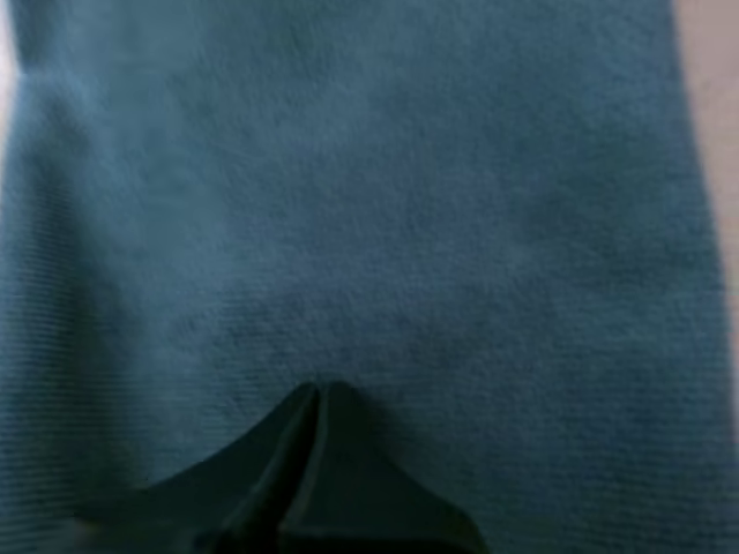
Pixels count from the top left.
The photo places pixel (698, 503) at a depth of 9 cm.
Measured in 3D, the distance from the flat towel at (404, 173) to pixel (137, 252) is 8 cm.
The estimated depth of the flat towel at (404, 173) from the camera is 12 cm.
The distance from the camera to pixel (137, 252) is 14 cm.
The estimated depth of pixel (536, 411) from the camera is 10 cm.
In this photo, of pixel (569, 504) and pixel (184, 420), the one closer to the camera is pixel (569, 504).
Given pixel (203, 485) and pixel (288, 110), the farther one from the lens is pixel (288, 110).
